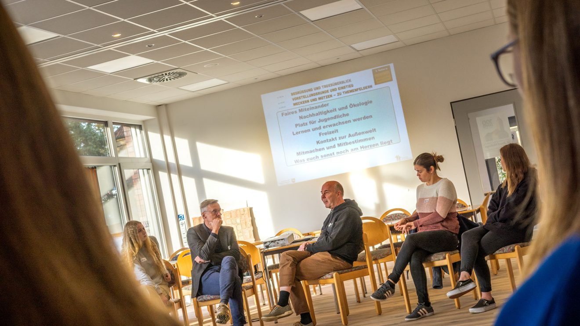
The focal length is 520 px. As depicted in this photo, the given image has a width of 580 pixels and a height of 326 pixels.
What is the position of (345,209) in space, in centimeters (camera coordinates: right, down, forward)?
(54, 46, 515)

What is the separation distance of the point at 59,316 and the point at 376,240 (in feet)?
18.5

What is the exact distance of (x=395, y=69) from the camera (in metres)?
8.92

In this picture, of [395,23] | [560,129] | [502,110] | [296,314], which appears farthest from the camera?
[502,110]

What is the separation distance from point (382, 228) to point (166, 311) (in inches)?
219

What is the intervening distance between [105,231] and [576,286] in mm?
398

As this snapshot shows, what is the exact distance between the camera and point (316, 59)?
8656 millimetres

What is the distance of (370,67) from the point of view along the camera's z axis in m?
9.02

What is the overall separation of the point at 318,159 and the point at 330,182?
4041 millimetres

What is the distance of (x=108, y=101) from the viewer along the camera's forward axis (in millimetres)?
8633

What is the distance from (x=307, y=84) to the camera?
9312 millimetres

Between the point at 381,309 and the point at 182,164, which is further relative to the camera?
the point at 182,164

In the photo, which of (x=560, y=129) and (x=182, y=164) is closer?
(x=560, y=129)

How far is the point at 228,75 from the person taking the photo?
28.3 feet

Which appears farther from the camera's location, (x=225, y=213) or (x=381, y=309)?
(x=225, y=213)

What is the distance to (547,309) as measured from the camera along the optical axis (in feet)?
1.47

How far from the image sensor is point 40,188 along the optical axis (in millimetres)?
386

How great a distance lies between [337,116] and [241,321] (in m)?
5.05

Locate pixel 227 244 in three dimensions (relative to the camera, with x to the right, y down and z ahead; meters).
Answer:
(-0.64, 0.84, 5.39)

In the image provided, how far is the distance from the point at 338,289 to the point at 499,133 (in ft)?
17.0

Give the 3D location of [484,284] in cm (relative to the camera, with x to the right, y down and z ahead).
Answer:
(165, 103, 443)

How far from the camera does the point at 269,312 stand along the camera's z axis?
5023 mm

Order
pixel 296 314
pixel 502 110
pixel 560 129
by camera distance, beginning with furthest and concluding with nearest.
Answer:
1. pixel 502 110
2. pixel 296 314
3. pixel 560 129
